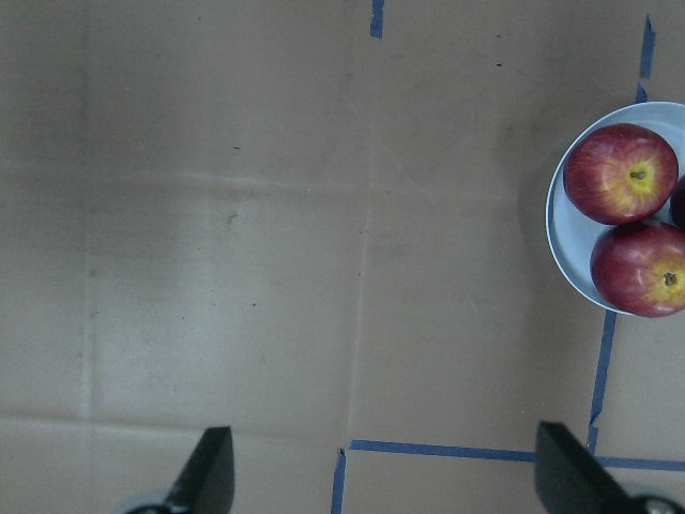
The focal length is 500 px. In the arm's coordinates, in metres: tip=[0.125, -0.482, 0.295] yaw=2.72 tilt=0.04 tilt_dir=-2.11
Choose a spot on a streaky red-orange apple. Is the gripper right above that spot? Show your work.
Streaky red-orange apple: pixel (622, 170)
Where the gripper would land: (359, 302)
Offset right in the picture: about 0.196 m
Offset up in the picture: about 0.106 m
Picture right, in the arm's axes = (cos(yaw), sin(yaw)) = (cos(2.72), sin(2.72)) = (-0.912, 0.409)
Picture up, in the arm's axes = (-sin(yaw), cos(yaw)) = (-0.409, -0.912)
Move = offset right * picture right + offset up * picture up = 0.196 * (-0.912, 0.409) + 0.106 * (-0.409, -0.912) = (-0.222, -0.017) m
Target = tip + move = (0.125, -0.482) + (-0.222, -0.017) = (-0.097, -0.499) m
Length of the move = sqrt((-0.222)^2 + (-0.017)^2) = 0.223 m
Lined up (within 0.02 m)? 0.223 >= 0.02, so no
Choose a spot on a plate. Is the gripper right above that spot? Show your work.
Plate: pixel (574, 232)
Where the gripper would land: (359, 302)
Offset right in the picture: about 0.189 m
Offset up in the picture: about 0.060 m
Picture right, in the arm's axes = (cos(yaw), sin(yaw)) = (cos(2.72), sin(2.72)) = (-0.912, 0.409)
Picture up, in the arm's axes = (-sin(yaw), cos(yaw)) = (-0.409, -0.912)
Move = offset right * picture right + offset up * picture up = 0.189 * (-0.912, 0.409) + 0.060 * (-0.409, -0.912) = (-0.197, 0.023) m
Target = tip + move = (0.125, -0.482) + (-0.197, 0.023) = (-0.072, -0.459) m
Length of the move = sqrt((-0.197)^2 + 0.023^2) = 0.198 m
Lined up (within 0.02 m)? 0.198 >= 0.02, so no
